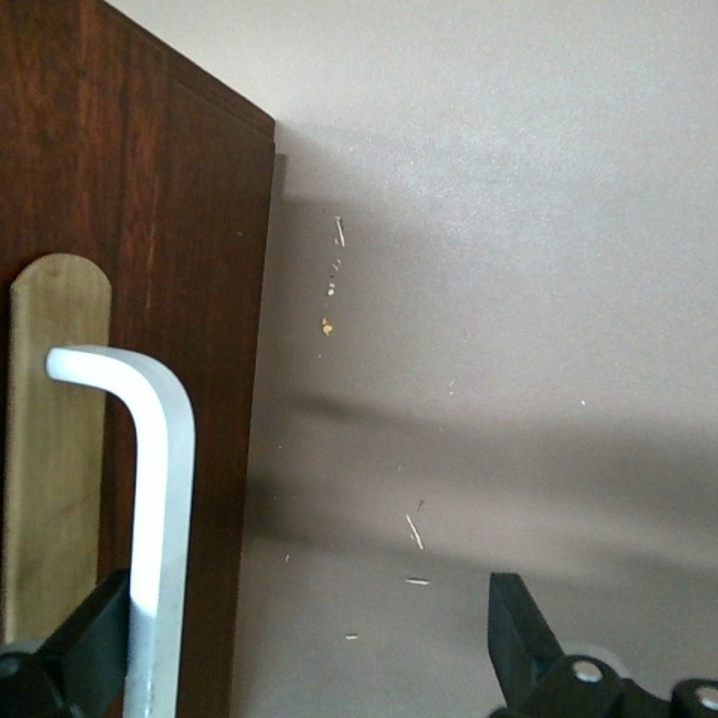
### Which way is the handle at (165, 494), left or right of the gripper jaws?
Left

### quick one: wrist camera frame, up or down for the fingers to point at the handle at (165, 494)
Up

